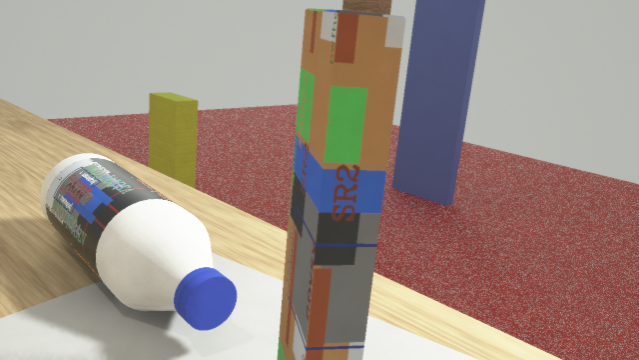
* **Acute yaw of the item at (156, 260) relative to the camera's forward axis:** 41°
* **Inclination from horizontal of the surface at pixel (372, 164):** 90°
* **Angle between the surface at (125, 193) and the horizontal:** 13°
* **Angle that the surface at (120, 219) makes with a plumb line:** 51°
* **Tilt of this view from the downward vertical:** 74°
